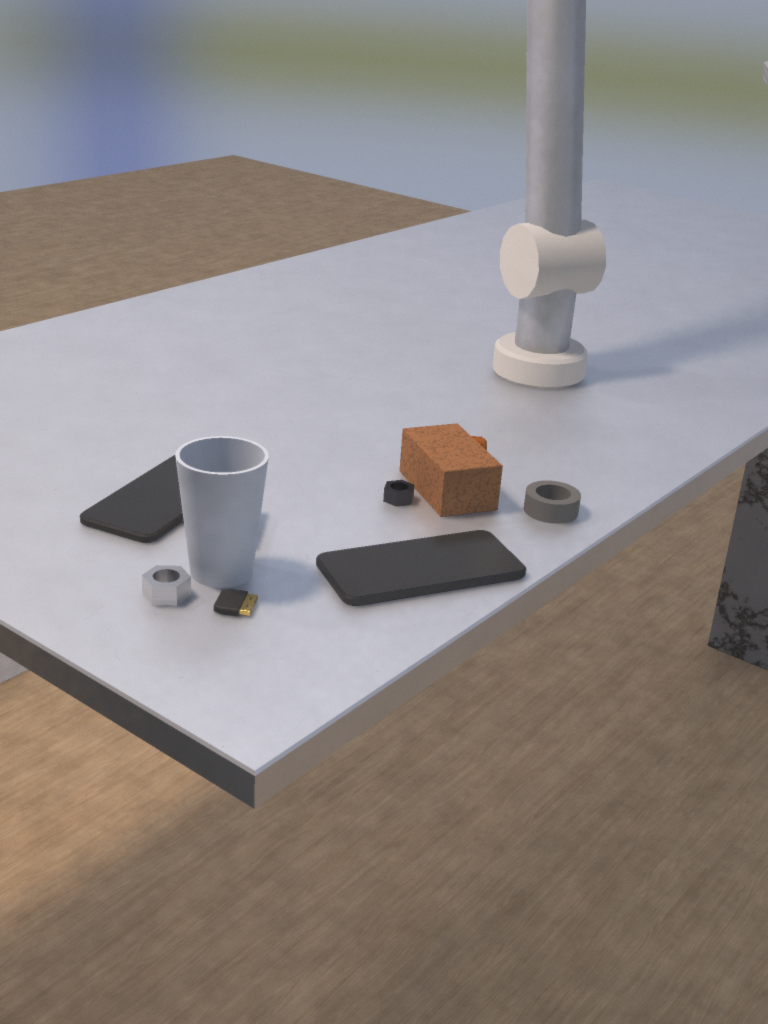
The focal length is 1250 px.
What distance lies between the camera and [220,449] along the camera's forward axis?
98.3cm

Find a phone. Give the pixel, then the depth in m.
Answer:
(140, 506), 1.072 m

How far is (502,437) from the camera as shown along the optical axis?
1279 millimetres

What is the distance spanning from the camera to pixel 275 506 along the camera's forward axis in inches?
43.58

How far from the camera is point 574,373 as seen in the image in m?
1.414

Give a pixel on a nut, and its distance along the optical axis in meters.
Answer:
(166, 585), 0.940 meters

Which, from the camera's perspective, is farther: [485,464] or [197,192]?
[197,192]

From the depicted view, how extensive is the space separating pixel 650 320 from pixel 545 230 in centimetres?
36.3

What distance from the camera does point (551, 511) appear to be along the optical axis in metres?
1.106

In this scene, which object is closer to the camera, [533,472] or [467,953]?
[533,472]

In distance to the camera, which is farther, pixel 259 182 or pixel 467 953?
pixel 259 182

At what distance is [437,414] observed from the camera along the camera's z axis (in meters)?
1.324

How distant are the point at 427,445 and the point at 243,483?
0.831ft

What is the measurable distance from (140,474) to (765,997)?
129.1cm

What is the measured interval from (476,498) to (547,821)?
1.203 meters

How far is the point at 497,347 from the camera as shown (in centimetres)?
143.2

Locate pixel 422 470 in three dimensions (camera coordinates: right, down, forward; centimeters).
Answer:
(3.5, -3.8, 113.4)

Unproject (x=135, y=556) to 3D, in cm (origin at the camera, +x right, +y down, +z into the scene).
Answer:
(-20.1, 3.6, 101.1)

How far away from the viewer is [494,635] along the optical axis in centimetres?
98.2
